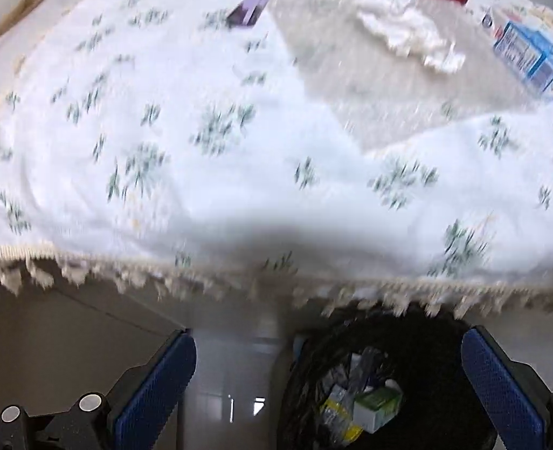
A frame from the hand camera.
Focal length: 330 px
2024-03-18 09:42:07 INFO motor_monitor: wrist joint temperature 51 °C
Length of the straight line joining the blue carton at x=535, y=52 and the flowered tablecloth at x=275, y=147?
0.269 m

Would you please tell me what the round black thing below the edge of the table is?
It looks like a trash bin with a black liner and some rubbish inside.

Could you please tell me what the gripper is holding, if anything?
Nothing; it's empty.

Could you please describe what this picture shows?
A robot gripper's fingers are in front of a table covered with a white, leaf-patterned, fringed cloth, with a black bin holding some rubbish below it.

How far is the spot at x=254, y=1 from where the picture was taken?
0.266 m

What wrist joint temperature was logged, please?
51 °C

